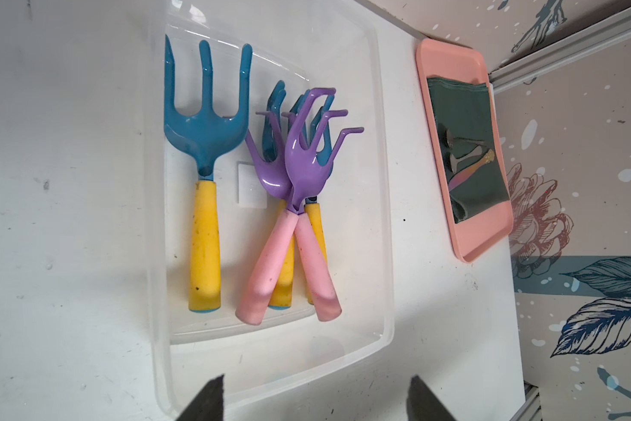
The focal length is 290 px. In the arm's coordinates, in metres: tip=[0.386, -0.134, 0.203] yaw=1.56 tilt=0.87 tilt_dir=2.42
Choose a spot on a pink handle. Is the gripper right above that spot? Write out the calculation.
Pink handle: pixel (250, 311)
Where the gripper would land: (177, 319)
Error right in the image ≈ 0.052 m
Error up in the image ≈ 0.006 m
Image right, in the arm's axes = (cos(yaw), sin(yaw)) = (cos(1.56), sin(1.56)) = (0.011, 1.000)
Image up, in the arm's axes = (-sin(yaw), cos(yaw)) = (-1.000, 0.011)
Move = error right * image right + error up * image up = 0.052 * (0.011, 1.000) + 0.006 * (-1.000, 0.011) = (-0.005, 0.052) m
Goal = tip + move = (0.386, -0.134) + (-0.005, 0.052) = (0.381, -0.082) m
Length of the move = sqrt((-0.005)^2 + 0.052^2) = 0.052 m
Lined up (within 0.02 m)? 0.052 >= 0.02, so no
